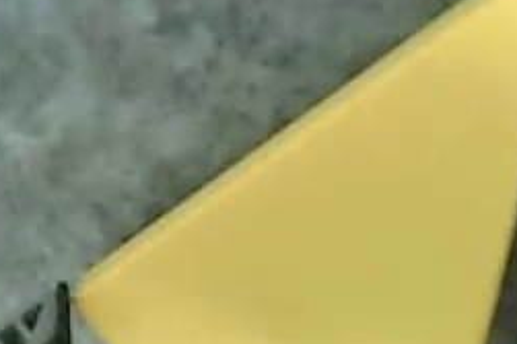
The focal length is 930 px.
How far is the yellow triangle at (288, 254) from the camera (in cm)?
12.5
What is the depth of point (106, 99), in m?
0.13
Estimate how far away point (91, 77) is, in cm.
12.9
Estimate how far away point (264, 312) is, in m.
0.13
